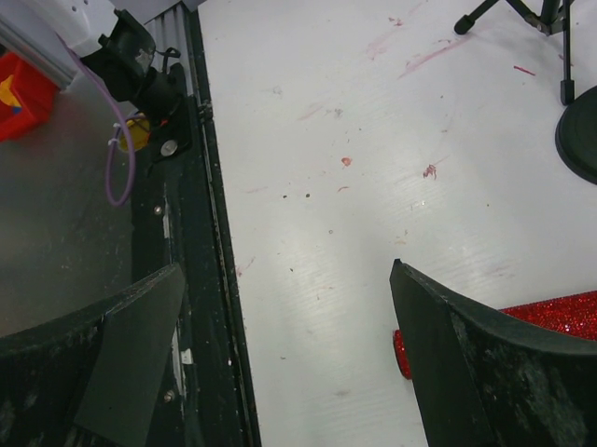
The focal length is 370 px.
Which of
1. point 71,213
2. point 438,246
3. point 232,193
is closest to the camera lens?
point 438,246

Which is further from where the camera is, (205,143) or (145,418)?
(205,143)

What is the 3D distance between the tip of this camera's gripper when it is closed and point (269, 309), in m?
0.240

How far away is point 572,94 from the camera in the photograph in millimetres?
335

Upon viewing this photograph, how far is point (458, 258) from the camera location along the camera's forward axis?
326mm

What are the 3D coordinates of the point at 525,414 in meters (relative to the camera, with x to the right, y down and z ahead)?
(0.040, 0.034, 0.064)

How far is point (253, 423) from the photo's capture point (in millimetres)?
338

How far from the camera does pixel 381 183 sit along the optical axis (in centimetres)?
38.6

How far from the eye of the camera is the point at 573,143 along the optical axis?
31.4 centimetres

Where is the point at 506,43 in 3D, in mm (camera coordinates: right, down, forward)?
(224, -200, 396)

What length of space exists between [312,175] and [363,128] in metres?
0.080

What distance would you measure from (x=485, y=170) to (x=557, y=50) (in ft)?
0.504

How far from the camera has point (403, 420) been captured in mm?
292

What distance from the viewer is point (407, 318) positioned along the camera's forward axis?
0.129 m

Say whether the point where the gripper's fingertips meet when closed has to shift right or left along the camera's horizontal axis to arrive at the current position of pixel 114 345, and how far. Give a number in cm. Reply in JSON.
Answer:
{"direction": "left", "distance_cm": 4.2}

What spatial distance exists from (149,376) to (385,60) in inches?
17.72

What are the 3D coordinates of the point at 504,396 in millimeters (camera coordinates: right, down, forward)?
(39, 33, 69)

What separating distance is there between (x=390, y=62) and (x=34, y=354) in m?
0.471

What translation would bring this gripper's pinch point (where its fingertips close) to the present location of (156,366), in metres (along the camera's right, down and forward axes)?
(-0.042, 0.027, -0.029)

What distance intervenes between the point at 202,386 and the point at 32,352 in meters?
0.337

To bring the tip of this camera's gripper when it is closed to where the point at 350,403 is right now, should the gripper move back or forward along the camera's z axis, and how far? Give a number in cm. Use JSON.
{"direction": "forward", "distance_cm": 16.3}

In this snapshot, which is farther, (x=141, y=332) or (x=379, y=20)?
(x=379, y=20)

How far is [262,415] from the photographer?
0.336 meters

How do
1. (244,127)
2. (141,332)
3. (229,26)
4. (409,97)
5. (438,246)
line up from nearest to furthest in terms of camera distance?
(141,332)
(438,246)
(409,97)
(244,127)
(229,26)

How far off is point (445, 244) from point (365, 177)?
113 mm

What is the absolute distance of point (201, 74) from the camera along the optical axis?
0.595 m

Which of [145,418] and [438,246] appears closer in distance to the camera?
[145,418]
